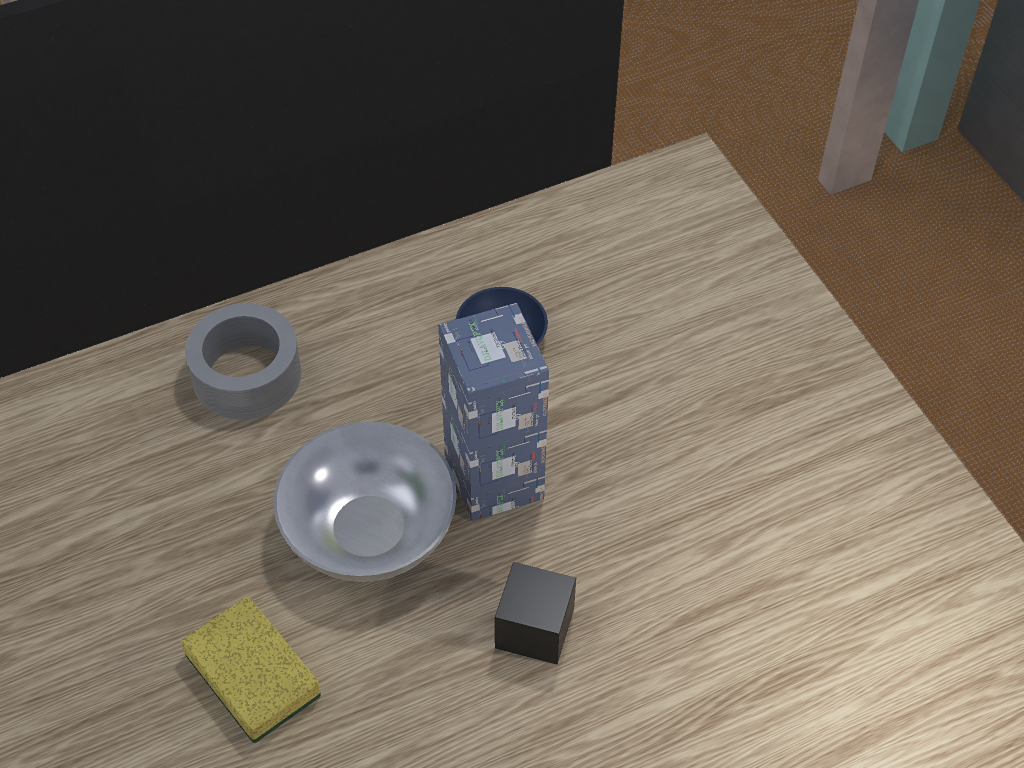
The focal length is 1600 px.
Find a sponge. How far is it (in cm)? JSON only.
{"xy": [251, 669], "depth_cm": 138.5}
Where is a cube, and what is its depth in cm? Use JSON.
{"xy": [535, 613], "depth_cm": 138.6}
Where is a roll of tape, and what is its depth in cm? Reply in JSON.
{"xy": [233, 335], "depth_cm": 161.5}
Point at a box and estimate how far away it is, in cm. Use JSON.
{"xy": [494, 410], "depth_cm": 137.8}
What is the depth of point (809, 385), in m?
1.607
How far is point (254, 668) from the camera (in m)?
1.386
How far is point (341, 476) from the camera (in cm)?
152.3
